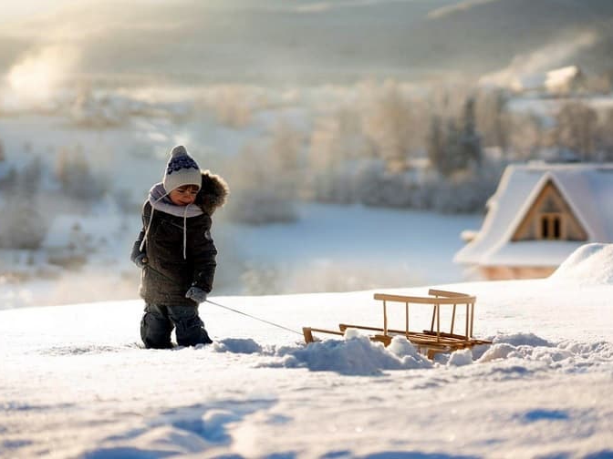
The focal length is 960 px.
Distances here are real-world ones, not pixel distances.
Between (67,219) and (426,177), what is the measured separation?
1846cm

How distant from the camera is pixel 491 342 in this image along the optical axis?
524 centimetres

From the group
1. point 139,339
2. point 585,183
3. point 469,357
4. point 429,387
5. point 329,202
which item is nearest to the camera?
point 429,387

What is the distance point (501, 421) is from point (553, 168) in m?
19.3

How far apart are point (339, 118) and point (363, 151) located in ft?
11.1

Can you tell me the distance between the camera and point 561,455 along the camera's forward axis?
307 cm

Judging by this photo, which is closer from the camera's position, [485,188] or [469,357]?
[469,357]

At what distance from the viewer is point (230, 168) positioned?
147 ft

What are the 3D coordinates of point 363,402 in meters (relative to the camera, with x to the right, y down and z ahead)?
(0.22, 0.66, 3.67)

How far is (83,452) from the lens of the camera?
121 inches

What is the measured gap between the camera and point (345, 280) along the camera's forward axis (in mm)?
33744

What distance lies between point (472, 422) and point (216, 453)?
918 millimetres

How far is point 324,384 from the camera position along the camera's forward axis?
395cm

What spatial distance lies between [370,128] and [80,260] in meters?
23.9

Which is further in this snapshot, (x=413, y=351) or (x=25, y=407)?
(x=413, y=351)

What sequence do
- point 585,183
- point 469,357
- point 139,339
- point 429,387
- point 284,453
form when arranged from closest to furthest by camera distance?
point 284,453 < point 429,387 < point 469,357 < point 139,339 < point 585,183

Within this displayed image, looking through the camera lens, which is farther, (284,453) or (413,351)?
(413,351)

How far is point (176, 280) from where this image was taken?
5.68 meters

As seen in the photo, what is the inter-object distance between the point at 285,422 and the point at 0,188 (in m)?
36.6

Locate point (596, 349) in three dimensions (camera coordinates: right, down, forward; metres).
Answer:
(1.60, 0.66, 5.31)

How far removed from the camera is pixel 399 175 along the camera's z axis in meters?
47.9

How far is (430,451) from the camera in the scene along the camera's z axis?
3139 mm

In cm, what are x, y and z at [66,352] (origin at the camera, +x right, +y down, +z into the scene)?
(-130, 67, 519)
